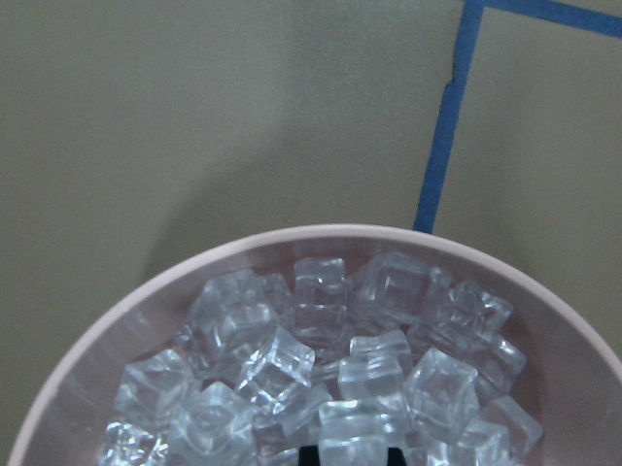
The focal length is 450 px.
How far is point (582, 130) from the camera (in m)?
0.224
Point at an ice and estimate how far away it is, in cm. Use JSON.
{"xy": [275, 374], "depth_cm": 17.3}
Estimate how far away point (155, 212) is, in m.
0.223
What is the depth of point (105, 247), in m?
0.223
